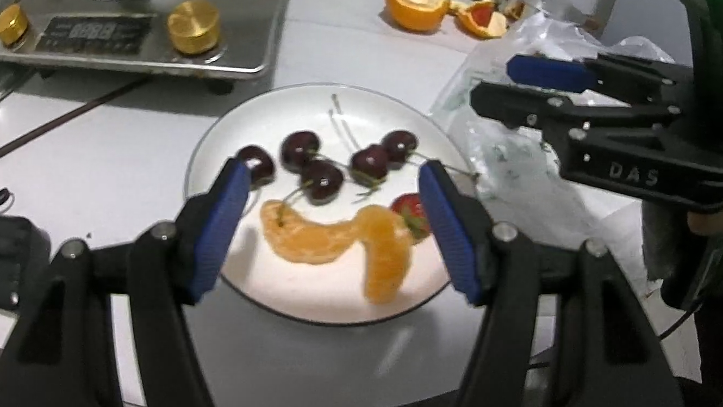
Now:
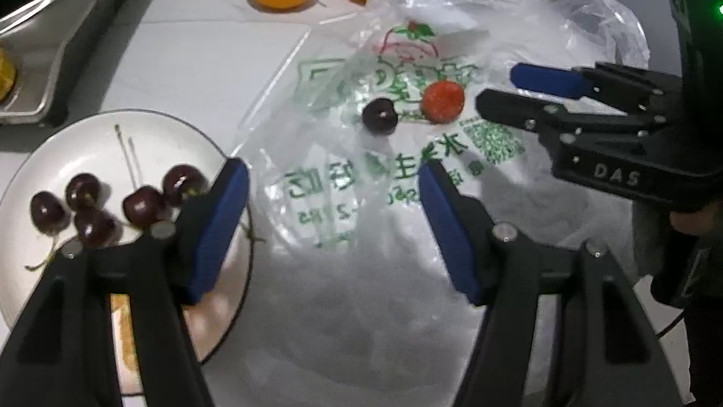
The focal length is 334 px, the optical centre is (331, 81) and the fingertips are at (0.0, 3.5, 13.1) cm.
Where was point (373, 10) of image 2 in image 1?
[515, 40]
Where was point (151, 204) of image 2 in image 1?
[382, 159]
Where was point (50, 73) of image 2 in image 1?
[268, 39]
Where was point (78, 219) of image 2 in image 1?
[309, 170]
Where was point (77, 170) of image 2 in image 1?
[289, 128]
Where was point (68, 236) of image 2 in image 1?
[281, 188]
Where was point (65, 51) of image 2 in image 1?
[277, 24]
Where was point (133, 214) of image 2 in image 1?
[366, 166]
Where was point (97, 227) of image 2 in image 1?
[333, 178]
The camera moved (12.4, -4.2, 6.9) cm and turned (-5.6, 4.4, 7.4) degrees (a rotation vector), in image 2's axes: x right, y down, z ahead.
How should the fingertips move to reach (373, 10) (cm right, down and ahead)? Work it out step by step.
Same point in image 1: (515, 40)
Lens distortion: too large to triangulate
Depth ≈ 23.4 cm
Right of the camera = (x − centre x) × depth ÷ focal length = (373 − 331) × 23.4 ÷ 334 = 2.9 cm
Down from the camera = (y − centre y) × depth ÷ focal length = (10 − 81) × 23.4 ÷ 334 = -5.0 cm
Offset = (right, down, depth) − fingertips = (2.9, -5.0, 23.4) − (0.0, 3.5, 13.1) = (2.9, -8.5, 10.3) cm
Between the fingers? no
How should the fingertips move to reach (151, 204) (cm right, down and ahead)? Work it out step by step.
Same point in image 1: (382, 159)
Lens distortion: too large to triangulate
Depth ≈ 15.8 cm
Right of the camera ≈ -10.0 cm
Down from the camera ≈ 6.9 cm
Offset = (right, down, depth) − fingertips = (-10.0, 6.9, 15.8) − (0.0, 3.5, 13.1) = (-10.0, 3.4, 2.7) cm
Between the fingers? no
